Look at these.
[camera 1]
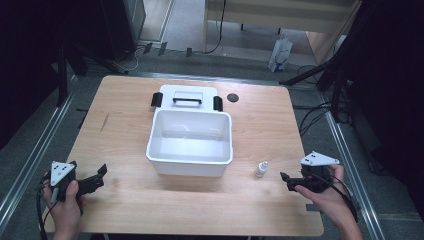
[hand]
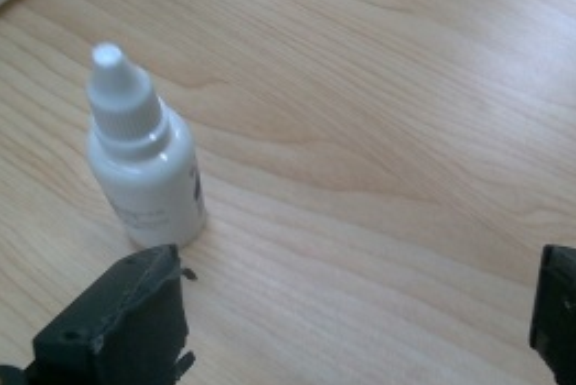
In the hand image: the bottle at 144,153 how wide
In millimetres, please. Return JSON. {"estimate_mm": 30}
